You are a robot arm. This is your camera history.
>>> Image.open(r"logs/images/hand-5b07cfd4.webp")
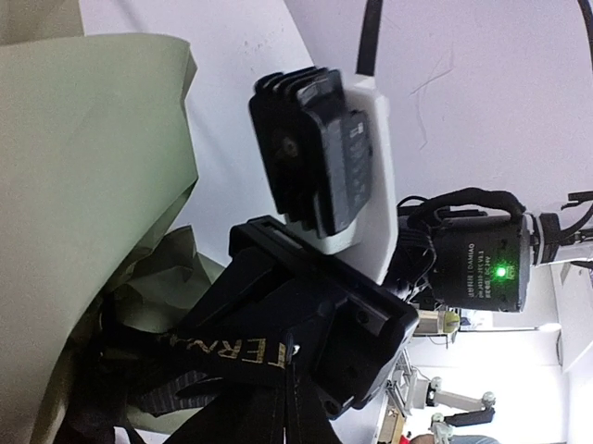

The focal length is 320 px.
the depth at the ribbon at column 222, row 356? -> ~3.7 inches
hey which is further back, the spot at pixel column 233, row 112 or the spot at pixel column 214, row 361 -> the spot at pixel column 233, row 112
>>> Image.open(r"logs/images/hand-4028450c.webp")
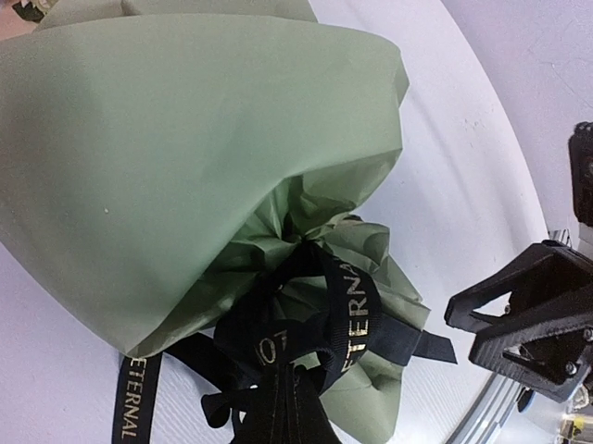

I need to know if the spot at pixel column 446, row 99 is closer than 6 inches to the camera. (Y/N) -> N
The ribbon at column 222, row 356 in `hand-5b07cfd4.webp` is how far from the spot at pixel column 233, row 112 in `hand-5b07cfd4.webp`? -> ~10.0 inches
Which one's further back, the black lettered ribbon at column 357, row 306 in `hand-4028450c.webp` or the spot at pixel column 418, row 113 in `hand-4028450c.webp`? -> the spot at pixel column 418, row 113 in `hand-4028450c.webp`
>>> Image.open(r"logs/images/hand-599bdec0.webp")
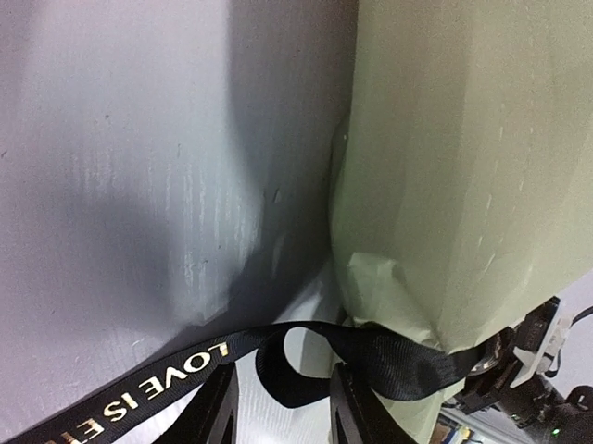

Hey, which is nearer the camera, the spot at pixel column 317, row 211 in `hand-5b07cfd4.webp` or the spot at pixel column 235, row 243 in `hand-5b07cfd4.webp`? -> the spot at pixel column 317, row 211 in `hand-5b07cfd4.webp`
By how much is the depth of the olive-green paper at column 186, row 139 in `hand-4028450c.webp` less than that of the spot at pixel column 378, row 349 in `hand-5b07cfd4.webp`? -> 1.3 inches
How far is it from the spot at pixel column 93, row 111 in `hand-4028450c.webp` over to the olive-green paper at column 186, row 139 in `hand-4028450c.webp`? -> ~1.2 inches
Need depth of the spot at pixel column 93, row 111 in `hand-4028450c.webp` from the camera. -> ~3.0 inches
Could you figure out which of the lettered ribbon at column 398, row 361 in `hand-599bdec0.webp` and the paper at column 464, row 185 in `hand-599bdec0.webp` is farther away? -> the lettered ribbon
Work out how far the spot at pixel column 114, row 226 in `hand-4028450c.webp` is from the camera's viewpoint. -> ~3.4 inches
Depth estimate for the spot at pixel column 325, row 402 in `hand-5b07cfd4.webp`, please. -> ~5.1 inches
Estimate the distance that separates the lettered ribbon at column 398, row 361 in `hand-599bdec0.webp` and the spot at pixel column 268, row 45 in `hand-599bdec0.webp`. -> ~4.2 inches
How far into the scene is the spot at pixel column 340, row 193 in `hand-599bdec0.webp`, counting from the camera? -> ~3.7 inches
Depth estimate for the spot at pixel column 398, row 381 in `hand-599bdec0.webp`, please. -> ~3.7 inches
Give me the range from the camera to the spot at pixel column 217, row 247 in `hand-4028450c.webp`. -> ~3.7 inches
